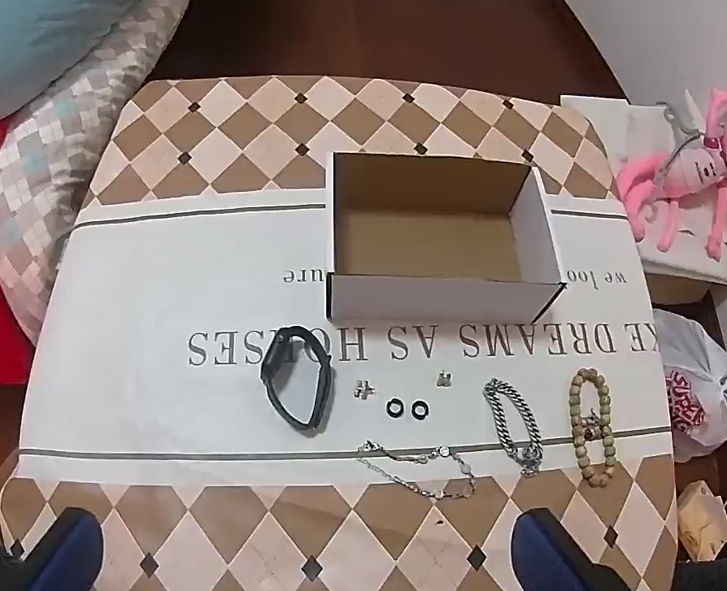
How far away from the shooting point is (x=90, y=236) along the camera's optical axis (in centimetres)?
43.1

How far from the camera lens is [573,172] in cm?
51.4

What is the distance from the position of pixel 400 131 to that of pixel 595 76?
1.219 metres

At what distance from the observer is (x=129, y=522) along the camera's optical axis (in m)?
0.313

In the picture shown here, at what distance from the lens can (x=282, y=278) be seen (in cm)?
42.0

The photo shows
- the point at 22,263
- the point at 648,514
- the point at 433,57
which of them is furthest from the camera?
the point at 433,57

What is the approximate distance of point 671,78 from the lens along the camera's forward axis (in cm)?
97.9

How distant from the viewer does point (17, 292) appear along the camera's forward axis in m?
0.449

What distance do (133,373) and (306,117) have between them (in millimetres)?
322

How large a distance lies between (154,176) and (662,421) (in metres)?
0.541

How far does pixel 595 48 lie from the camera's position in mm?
1331

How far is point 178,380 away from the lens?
370mm

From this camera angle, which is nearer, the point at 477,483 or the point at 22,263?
the point at 477,483

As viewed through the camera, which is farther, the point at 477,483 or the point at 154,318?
the point at 154,318

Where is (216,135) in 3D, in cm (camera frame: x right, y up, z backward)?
(-15.1, 17.5, -49.9)

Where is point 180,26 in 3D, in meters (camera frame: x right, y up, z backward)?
(-0.545, 0.881, -1.352)

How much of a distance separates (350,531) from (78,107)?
1.809ft

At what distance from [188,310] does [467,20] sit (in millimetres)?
1497

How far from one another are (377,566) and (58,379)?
0.989 ft

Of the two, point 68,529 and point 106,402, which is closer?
point 68,529

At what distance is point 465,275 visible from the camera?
434 mm

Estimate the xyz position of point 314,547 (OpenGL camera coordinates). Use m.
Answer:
(-0.032, -0.177, -0.319)

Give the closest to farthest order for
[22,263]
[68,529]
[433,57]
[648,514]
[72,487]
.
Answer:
[68,529] → [72,487] → [648,514] → [22,263] → [433,57]
